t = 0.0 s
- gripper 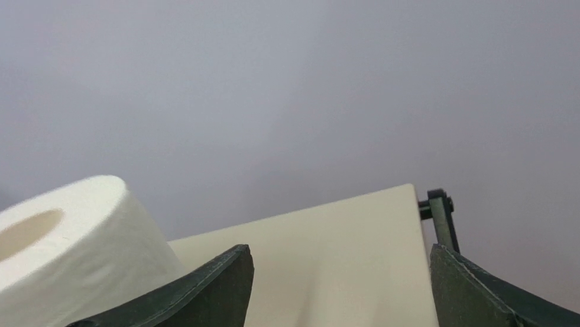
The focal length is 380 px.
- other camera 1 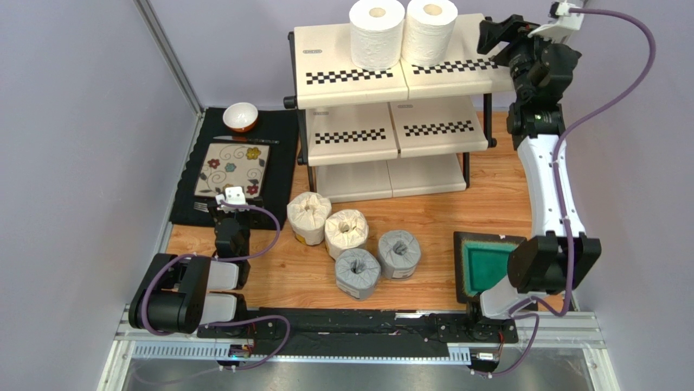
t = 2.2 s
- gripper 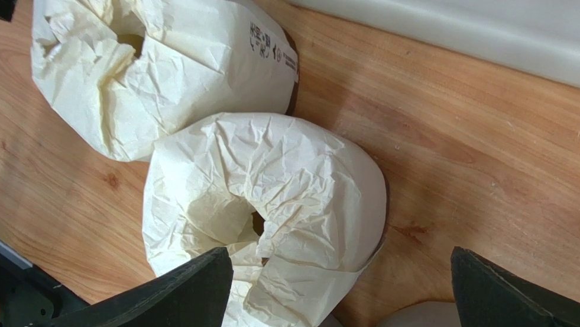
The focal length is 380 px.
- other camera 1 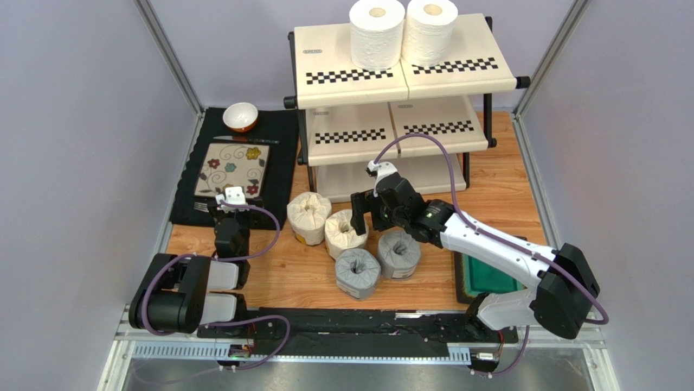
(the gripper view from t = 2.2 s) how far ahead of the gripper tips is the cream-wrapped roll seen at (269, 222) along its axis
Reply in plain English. Looks like 1.8 cm.
